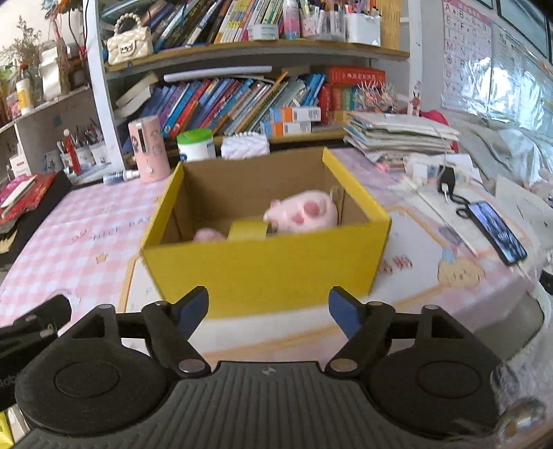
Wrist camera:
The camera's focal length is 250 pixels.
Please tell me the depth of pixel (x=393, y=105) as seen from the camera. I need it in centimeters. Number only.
75.0
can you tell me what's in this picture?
a yellow open box with some pink things inside sits on a cluttered table in front of shelves full of books, with black gripper parts at the bottom.
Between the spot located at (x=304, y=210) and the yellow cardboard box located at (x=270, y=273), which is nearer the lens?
yellow cardboard box
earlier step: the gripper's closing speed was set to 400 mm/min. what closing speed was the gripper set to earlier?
it was set to 400 mm/min.
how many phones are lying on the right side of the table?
just one
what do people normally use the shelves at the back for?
storing books
